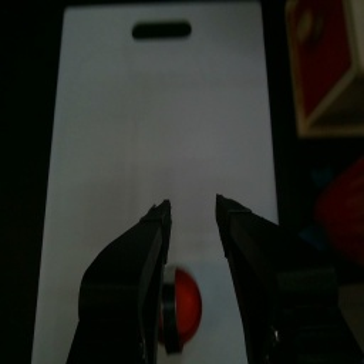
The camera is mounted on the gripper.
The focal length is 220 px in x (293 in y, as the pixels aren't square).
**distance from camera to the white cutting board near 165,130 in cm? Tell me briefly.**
That's 27.5 cm.

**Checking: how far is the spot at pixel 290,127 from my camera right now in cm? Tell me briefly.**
It's roughly 27.4 cm from the lens.

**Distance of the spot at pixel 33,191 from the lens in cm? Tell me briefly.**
Estimated at 26.6 cm.

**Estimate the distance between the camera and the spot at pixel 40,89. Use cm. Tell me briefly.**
Estimated at 29.2 cm.

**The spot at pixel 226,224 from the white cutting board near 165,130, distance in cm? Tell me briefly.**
Around 17.3 cm, point to point.

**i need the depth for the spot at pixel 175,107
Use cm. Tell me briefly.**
28.0 cm.

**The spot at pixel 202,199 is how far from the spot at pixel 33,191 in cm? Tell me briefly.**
That's roughly 20.3 cm.

